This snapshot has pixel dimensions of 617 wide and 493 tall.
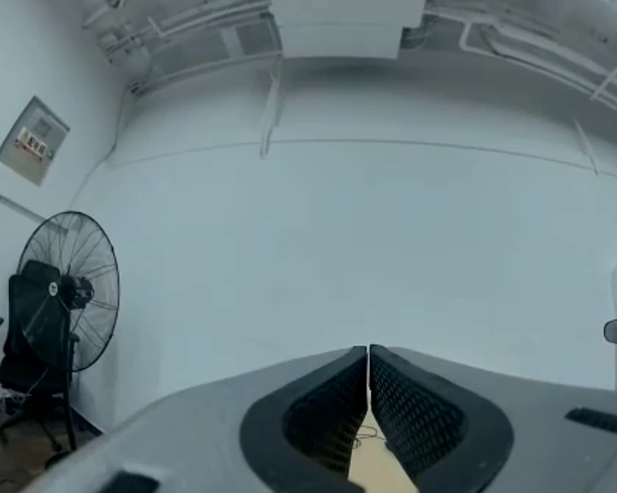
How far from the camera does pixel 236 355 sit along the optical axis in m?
1.013

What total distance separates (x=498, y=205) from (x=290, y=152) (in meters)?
1.275

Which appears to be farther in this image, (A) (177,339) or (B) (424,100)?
(B) (424,100)

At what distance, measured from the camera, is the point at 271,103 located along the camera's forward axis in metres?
1.418

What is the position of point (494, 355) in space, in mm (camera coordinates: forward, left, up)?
(745, -822, -527)

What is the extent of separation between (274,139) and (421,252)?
1.136 meters

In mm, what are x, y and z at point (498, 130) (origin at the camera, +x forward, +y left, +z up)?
(1092, -1316, 839)

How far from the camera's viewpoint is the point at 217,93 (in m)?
1.684

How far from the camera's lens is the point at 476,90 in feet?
4.073

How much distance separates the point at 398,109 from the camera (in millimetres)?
1295

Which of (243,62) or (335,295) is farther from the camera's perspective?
(243,62)

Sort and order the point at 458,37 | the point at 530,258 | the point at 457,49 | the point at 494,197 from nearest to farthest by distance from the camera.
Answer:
the point at 530,258 → the point at 494,197 → the point at 458,37 → the point at 457,49

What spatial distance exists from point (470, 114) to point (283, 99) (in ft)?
4.679

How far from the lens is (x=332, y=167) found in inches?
47.96

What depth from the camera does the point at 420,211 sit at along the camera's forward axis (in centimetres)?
103.4

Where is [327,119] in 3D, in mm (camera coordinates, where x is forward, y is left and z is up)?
(1377, -104, 860)

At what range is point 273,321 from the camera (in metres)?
1.025

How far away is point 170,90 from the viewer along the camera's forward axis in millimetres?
1900

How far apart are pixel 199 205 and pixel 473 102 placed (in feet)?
6.872

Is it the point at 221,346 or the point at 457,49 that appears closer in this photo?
the point at 221,346

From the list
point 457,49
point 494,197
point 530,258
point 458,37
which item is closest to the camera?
point 530,258

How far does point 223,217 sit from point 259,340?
0.696 m

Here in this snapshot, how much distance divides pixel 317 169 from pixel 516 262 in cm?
121.2
